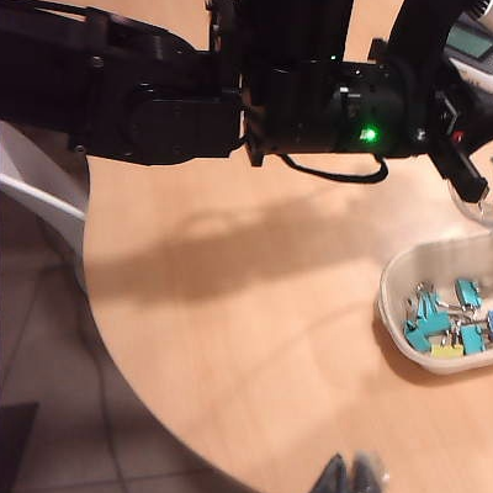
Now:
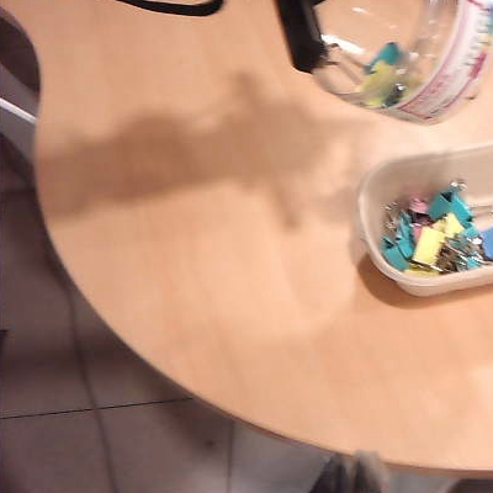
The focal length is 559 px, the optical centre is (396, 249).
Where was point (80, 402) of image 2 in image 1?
[107, 474]
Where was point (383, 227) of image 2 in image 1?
[405, 311]
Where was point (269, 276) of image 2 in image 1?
[297, 356]
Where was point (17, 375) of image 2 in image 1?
[47, 446]
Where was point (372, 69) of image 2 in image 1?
moved
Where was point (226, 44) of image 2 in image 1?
hidden
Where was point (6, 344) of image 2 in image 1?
[37, 416]
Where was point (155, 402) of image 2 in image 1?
[180, 473]
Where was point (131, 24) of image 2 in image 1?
hidden
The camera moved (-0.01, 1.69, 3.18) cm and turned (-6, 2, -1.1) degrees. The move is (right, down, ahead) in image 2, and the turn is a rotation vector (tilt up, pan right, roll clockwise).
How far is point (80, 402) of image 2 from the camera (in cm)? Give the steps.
Same point in image 1: (107, 474)
Lens distortion: small
Without the rotation = (107, 474) rotated by (6, -2, 1.1) degrees = (89, 406)
Shift in x = 89 - 80 = 9 px, too small to triangulate
Depth by eye: about 115.7 cm
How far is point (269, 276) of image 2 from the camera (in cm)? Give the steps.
Same point in image 1: (297, 356)
Lens distortion: small
Without the rotation = (297, 356) rotated by (6, -2, 1.1) degrees = (277, 295)
Shift in y = 295 - 276 = 19 px
Pixels from centre = 295 - 249 = 46 px
Depth = (focal length * move down - pixels from centre * move ahead) / shift = (559 * 1.69 - 46 * 3.18) / 19 = (944.71 - 146.28) / 19 = 798.43 / 19 = 42.0 cm
